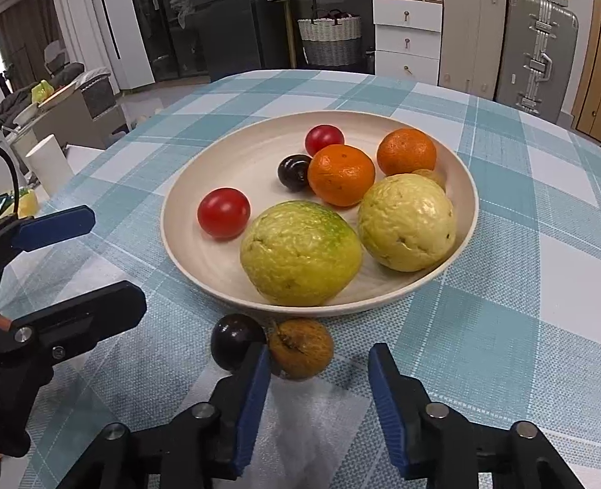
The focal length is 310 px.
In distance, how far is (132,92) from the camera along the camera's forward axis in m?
2.760

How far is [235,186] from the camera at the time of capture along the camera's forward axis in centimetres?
23.5

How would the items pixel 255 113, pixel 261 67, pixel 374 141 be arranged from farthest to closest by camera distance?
1. pixel 261 67
2. pixel 255 113
3. pixel 374 141

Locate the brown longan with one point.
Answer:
(302, 346)

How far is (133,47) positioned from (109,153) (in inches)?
119.94

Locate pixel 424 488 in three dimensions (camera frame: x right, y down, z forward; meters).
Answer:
(0.050, 0.100, 0.089)

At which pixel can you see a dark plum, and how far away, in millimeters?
(235,341), 123 millimeters

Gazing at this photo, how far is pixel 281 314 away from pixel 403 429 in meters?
0.076

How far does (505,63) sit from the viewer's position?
107.7 cm

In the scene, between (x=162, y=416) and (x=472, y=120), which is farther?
(x=472, y=120)

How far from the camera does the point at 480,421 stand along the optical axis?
104 mm

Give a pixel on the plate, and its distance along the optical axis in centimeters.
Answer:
[204, 257], 18.2 centimeters

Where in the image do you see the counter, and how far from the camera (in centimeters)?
[555, 312], 13.3 centimeters

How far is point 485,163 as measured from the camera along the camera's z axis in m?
0.238

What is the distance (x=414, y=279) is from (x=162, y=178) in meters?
0.248

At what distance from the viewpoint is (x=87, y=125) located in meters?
1.013

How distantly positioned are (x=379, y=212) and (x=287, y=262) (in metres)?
0.049

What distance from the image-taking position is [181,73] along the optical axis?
2.388 metres

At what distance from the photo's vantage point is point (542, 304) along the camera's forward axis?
5.44 inches

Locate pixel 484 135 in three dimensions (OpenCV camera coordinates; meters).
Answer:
(0.197, -0.125, 0.277)

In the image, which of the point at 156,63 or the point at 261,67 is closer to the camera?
the point at 261,67
